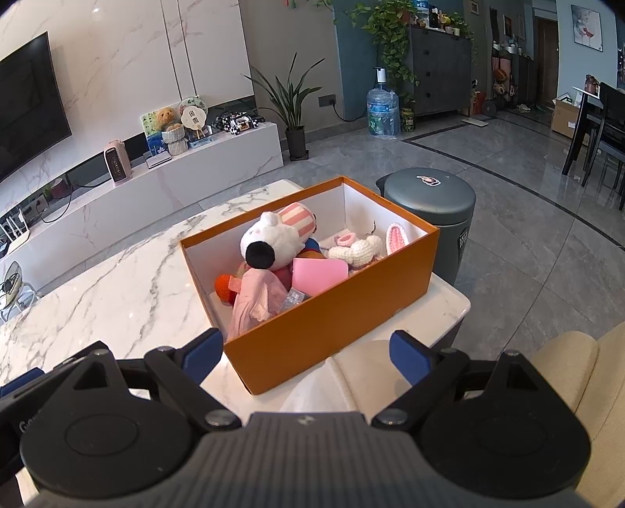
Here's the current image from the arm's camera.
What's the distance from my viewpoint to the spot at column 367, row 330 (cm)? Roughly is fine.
I'd say 38 cm.
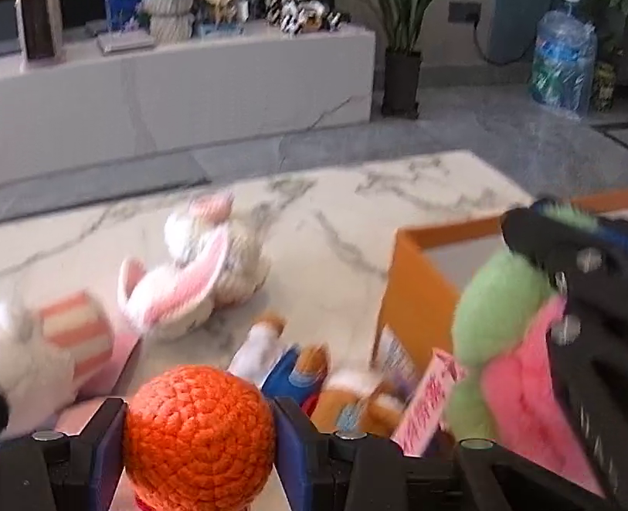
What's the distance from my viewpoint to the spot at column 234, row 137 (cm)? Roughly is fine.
I'd say 166 cm.
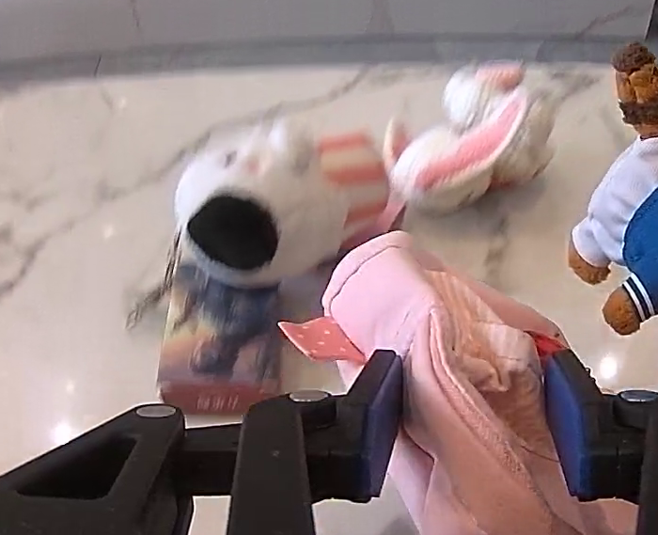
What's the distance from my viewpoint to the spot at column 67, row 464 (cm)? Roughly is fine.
I'd say 9 cm.
